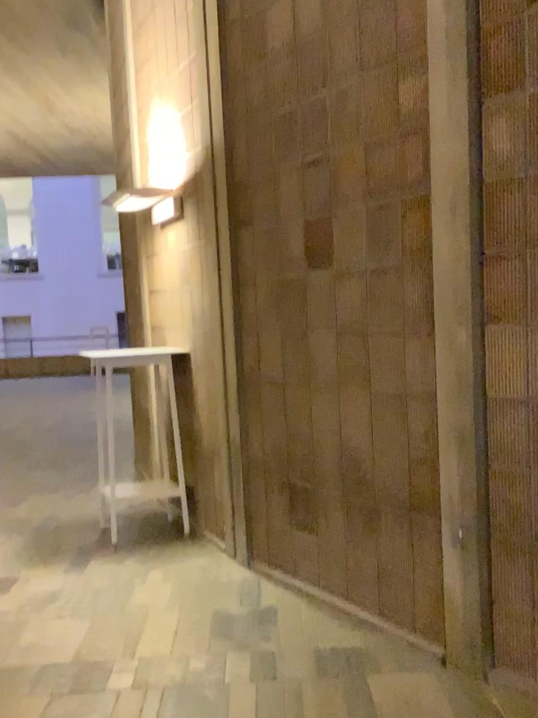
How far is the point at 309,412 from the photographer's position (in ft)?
14.5

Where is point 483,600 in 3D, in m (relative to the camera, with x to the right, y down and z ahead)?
(0.79, 0.89, 3.44)

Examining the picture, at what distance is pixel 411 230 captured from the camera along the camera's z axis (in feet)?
12.0

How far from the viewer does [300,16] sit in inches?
169

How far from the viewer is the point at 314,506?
445 cm

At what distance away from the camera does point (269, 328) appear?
15.4 feet

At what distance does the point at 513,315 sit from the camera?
128 inches

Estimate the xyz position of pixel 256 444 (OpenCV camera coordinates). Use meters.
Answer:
(-0.07, 0.45, 4.94)

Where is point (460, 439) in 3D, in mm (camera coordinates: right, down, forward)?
(703, 295, 3449)

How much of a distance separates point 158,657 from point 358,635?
0.88 metres

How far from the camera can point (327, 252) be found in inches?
165

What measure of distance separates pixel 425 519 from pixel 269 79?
2.22 meters

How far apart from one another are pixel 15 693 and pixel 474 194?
2526 mm

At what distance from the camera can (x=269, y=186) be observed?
462 centimetres

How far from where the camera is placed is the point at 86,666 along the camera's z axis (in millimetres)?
3852
